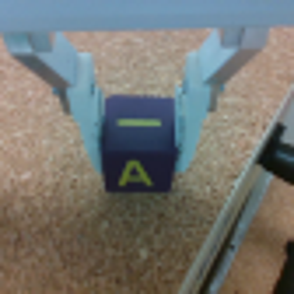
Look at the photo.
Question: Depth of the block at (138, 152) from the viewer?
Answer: The camera is 18.0 centimetres from the block at (138, 152).

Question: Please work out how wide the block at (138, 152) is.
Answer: Roughly 3.4 centimetres.

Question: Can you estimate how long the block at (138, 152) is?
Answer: 5.1 centimetres, roughly.

